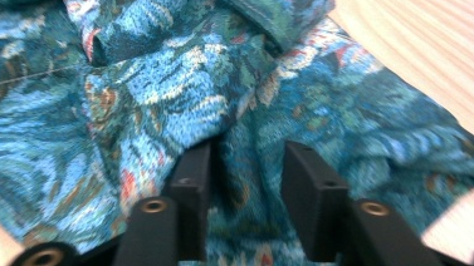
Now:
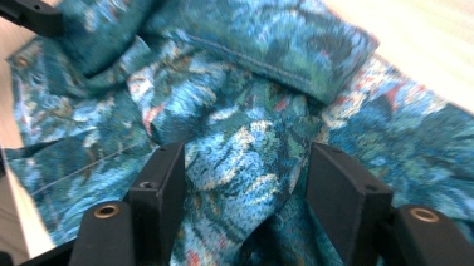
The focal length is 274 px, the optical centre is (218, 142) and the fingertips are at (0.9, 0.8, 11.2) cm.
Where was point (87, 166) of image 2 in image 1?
[4, 81]
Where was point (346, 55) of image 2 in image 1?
[307, 5]
